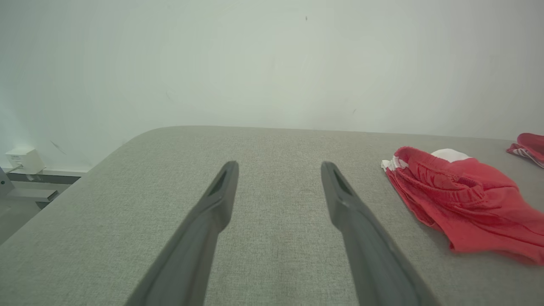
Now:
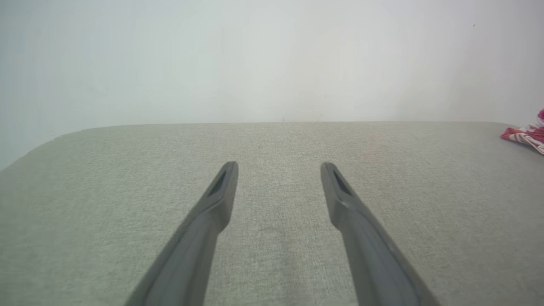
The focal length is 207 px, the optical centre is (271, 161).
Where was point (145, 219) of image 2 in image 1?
hidden
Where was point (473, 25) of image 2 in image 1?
[491, 53]
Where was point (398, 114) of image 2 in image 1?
[418, 129]
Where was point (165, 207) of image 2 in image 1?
hidden
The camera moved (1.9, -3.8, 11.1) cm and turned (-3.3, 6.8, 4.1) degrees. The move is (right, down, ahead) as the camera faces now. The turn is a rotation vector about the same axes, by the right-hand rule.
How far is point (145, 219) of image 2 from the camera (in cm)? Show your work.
Same point in image 1: hidden, so can't triangulate
Depth: about 18.9 cm
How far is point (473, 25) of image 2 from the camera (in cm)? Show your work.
Same point in image 1: (491, 53)
Lens distortion: too large to triangulate
Depth: about 51.3 cm
